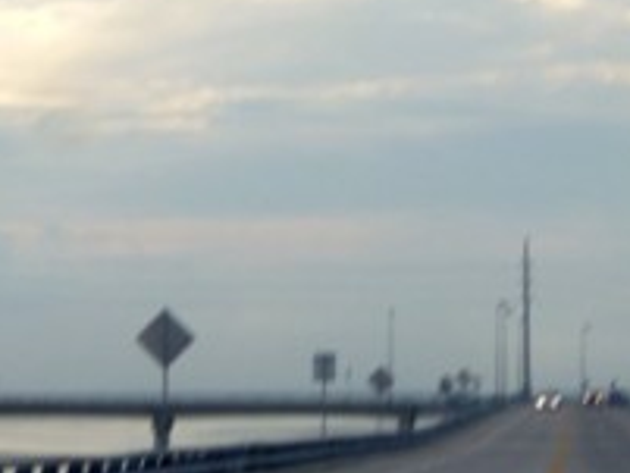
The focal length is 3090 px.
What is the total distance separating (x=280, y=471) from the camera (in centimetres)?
7031

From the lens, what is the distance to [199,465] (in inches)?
2307

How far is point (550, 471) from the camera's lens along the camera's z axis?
7190cm

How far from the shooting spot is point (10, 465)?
41.4m
